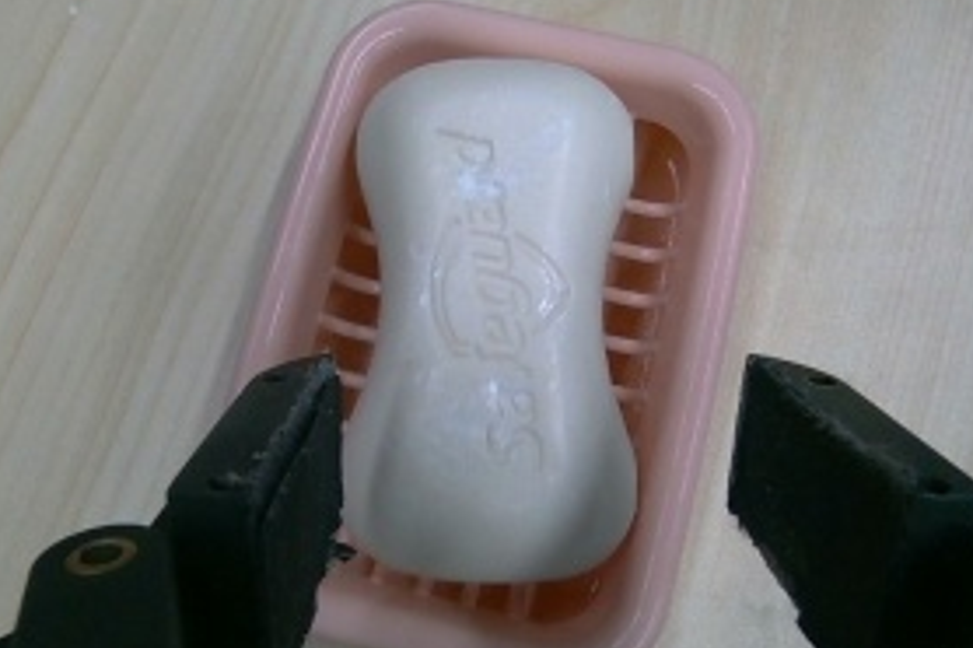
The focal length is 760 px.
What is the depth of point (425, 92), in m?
0.129
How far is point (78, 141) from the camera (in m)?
0.181
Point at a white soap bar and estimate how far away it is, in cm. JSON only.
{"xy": [491, 467], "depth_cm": 11.9}
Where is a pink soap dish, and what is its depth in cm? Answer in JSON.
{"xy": [547, 639], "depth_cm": 13.2}
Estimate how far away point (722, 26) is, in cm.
18.0
